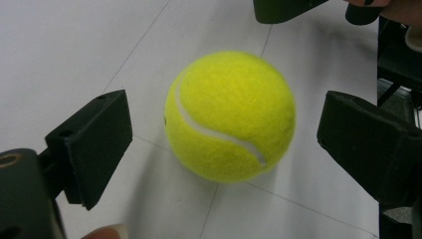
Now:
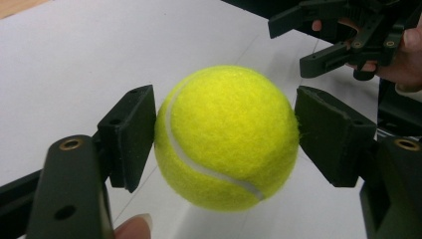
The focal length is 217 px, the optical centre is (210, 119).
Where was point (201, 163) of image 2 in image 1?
moved
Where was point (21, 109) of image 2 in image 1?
out of view
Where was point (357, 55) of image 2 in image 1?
moved
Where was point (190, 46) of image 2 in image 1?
out of view
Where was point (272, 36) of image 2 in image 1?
out of view
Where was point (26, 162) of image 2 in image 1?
out of view
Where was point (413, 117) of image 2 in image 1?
[395, 63]
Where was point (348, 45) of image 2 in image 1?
moved
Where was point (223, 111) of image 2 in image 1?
moved
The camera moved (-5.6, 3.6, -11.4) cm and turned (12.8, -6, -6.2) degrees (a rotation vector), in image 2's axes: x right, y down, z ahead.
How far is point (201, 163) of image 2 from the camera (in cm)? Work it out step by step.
Match in image 1: it moved, so can't triangulate
Depth ≈ 6.9 cm
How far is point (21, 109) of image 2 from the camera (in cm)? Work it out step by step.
Match in image 1: out of view, so can't triangulate
Depth ≈ 21.4 cm
